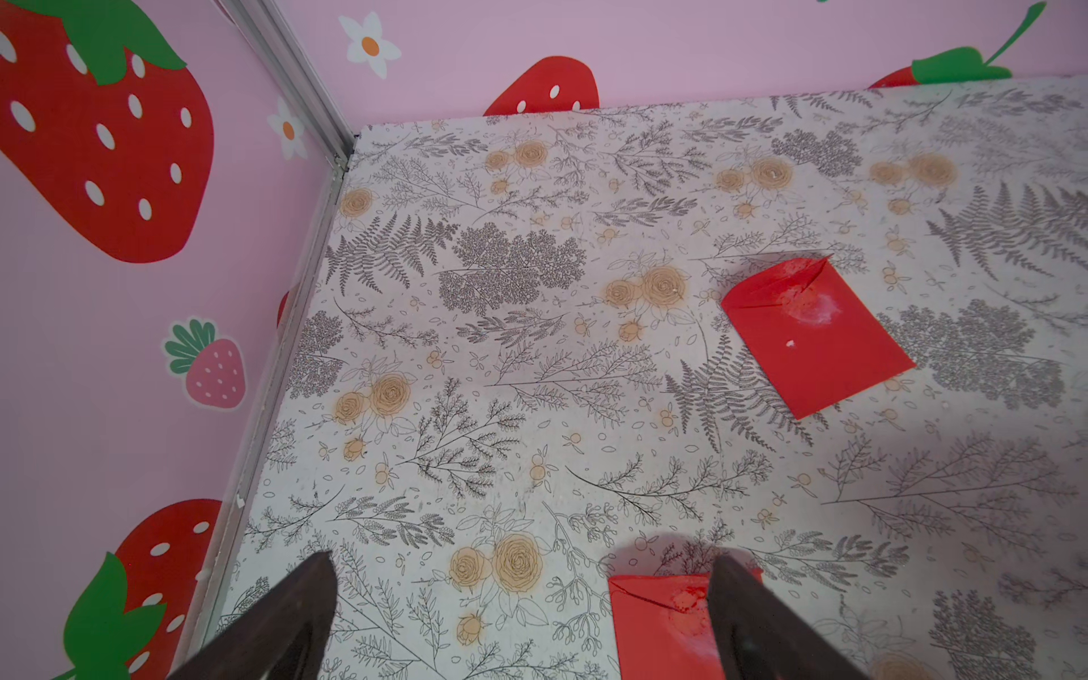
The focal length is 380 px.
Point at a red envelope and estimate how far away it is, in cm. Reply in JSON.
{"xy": [821, 345], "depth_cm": 31.1}
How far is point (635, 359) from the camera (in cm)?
33.2
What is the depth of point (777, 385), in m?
0.31
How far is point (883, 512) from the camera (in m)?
0.27
